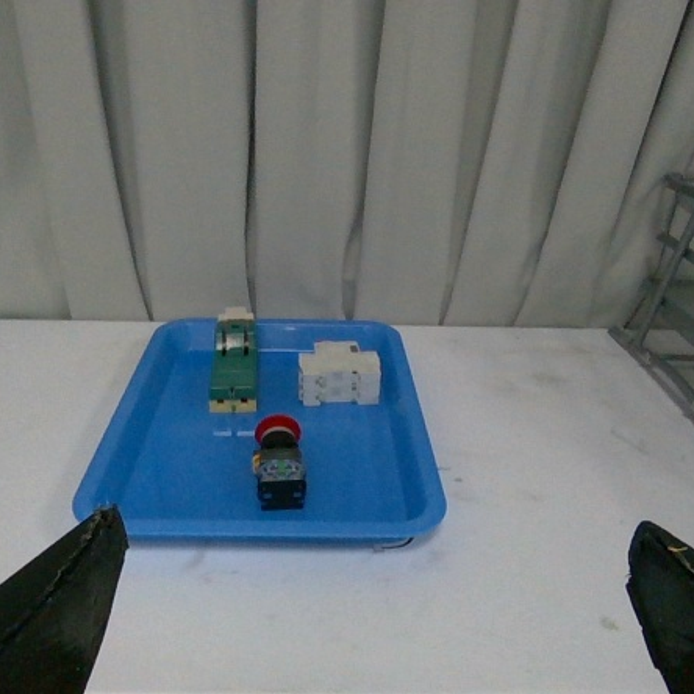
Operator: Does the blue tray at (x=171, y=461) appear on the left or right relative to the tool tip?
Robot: Left.
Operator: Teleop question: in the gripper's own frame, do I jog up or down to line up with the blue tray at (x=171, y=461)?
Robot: Shift down.
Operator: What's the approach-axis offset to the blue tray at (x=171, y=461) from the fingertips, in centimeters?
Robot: 34.7 centimeters ahead.
